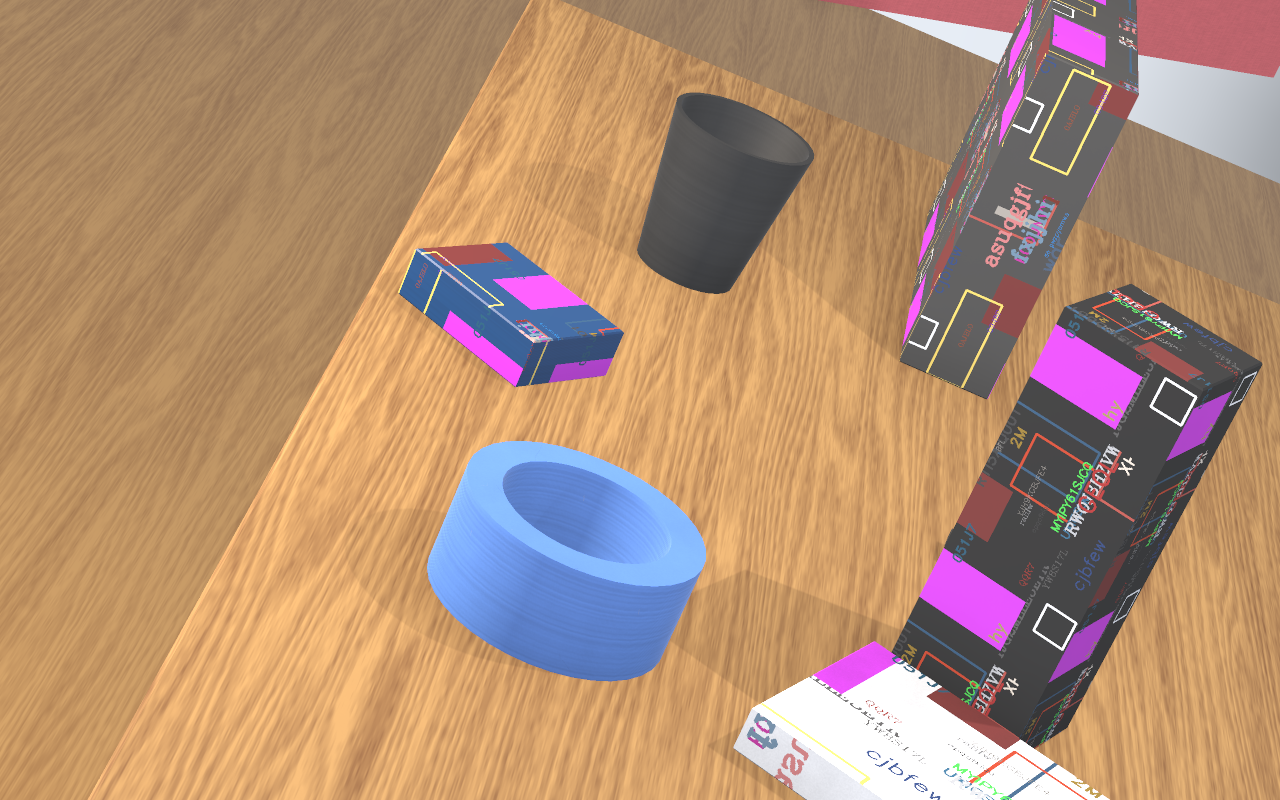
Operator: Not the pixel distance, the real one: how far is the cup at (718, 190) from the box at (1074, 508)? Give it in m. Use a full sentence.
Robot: The distance separating the cup at (718, 190) and the box at (1074, 508) is roughly 0.42 m.
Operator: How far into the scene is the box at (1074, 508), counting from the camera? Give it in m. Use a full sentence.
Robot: In camera coordinates, the box at (1074, 508) has a depth of 1.24 m.
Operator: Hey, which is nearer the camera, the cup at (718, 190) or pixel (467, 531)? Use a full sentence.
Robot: Comparing how far the cup at (718, 190) and pixel (467, 531) are from the camera, the nearer is pixel (467, 531).
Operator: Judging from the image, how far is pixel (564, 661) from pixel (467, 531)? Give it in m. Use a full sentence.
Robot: A straight line from pixel (564, 661) to pixel (467, 531) would be 0.07 m long.
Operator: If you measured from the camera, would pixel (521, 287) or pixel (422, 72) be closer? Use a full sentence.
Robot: Checking pixel (521, 287) against pixel (422, 72), the one with less depth is pixel (521, 287).
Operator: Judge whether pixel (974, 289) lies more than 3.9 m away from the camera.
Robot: nope
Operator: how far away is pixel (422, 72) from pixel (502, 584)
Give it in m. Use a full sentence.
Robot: The distance separating pixel (502, 584) and pixel (422, 72) is roughly 3.45 m.
